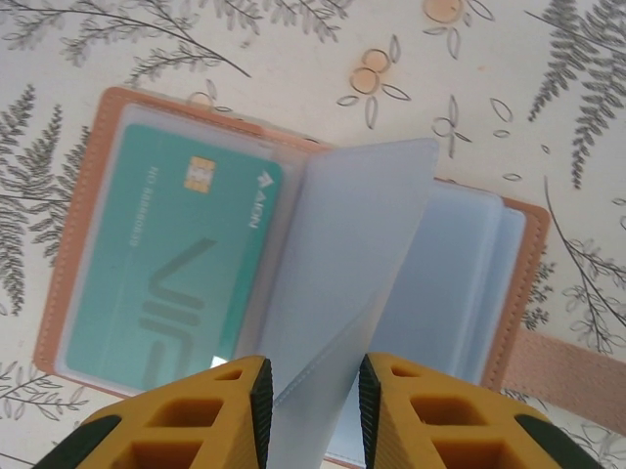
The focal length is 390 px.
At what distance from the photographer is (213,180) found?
127 mm

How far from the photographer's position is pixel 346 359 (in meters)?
0.113

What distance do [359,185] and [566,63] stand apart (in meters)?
0.084

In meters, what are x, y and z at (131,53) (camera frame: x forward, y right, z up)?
(0.137, -0.066, 0.065)

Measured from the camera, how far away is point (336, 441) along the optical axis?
12.9 cm

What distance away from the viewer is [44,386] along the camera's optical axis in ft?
0.460

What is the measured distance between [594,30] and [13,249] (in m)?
0.220

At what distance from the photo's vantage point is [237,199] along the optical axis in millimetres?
126

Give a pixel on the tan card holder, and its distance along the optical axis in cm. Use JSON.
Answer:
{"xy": [80, 209], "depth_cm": 13.8}

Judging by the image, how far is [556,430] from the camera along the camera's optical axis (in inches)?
2.36

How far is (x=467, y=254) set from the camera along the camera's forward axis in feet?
0.401

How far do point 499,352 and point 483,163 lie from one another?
65mm

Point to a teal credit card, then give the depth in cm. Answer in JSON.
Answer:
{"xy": [176, 265], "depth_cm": 12.8}

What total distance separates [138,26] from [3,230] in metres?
0.089

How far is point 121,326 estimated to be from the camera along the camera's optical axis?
13.0 centimetres

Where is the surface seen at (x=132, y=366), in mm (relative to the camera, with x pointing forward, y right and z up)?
(131, -62, -46)
